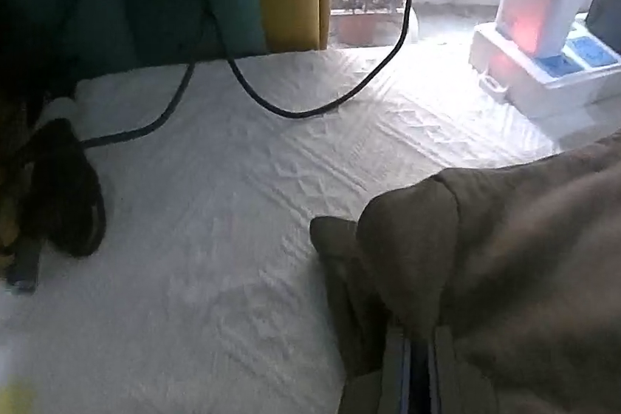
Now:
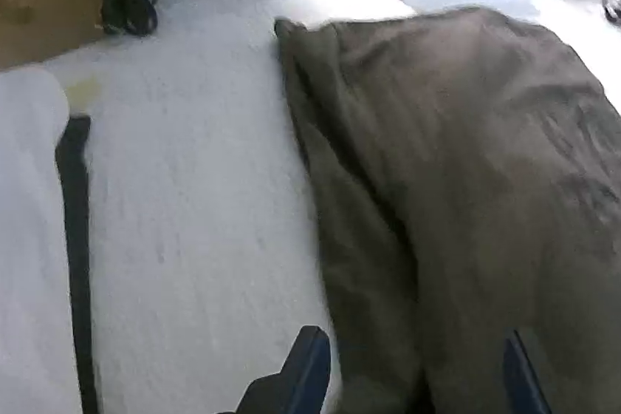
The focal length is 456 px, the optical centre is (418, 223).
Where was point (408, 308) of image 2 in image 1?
out of view
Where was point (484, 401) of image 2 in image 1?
out of view
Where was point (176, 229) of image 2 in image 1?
out of view
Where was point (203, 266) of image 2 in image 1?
out of view
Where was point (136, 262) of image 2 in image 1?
out of view
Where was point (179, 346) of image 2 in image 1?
out of view
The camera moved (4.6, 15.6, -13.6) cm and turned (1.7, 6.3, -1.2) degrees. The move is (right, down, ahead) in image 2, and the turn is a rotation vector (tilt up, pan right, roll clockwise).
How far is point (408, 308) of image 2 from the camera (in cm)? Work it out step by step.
Match in image 1: out of view, so can't triangulate
Depth ≈ 19.3 cm
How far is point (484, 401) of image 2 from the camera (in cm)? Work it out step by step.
Match in image 1: out of view, so can't triangulate
Depth ≈ 16.3 cm
